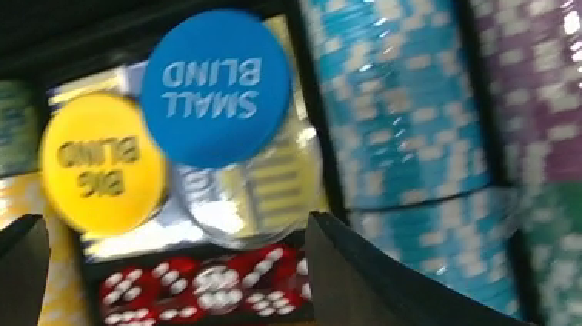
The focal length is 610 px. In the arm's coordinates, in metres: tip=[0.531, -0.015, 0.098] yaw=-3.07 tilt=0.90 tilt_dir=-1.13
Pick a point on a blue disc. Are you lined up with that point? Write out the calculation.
Blue disc: at (216, 96)
Where the gripper would land if lowered straight down: (243, 203)
Error right in the image: about -0.006 m
Error up in the image: about 0.033 m
Image right, in the arm's axes = (cos(yaw), sin(yaw)) = (cos(-3.07), sin(-3.07)) = (-0.997, -0.072)
Image up, in the arm's axes = (-sin(yaw), cos(yaw)) = (0.072, -0.997)
Move = error right * image right + error up * image up = -0.006 * (-0.997, -0.072) + 0.033 * (0.072, -0.997) = (0.008, -0.032) m
New position = tip + move = (0.531, -0.015) + (0.008, -0.032) = (0.539, -0.047) m
Distance to move = sqrt(0.008^2 + (-0.032)^2) = 0.033 m
Lined up (within 0.02 m)? 0.033 >= 0.02, so no
